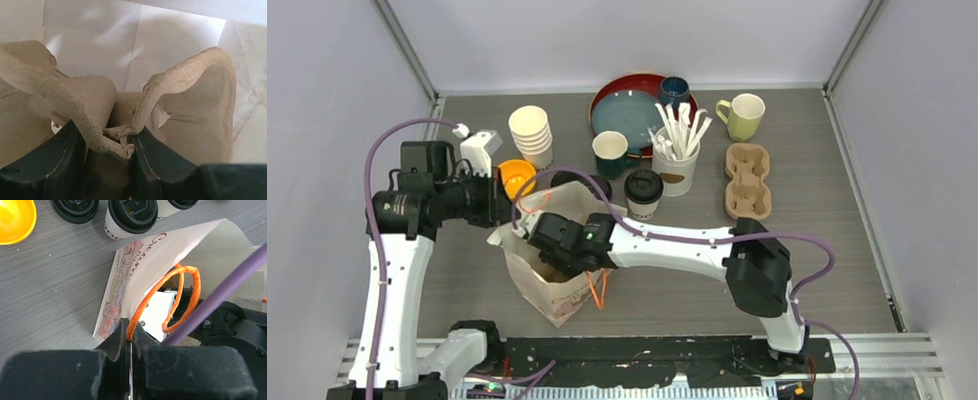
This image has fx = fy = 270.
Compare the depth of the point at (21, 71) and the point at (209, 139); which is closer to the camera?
The point at (21, 71).
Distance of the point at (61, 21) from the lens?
193 mm.
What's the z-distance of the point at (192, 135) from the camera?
163 mm.
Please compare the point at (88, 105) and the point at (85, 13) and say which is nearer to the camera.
The point at (88, 105).
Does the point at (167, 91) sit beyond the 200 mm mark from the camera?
No.
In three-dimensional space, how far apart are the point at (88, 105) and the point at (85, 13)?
106 mm.
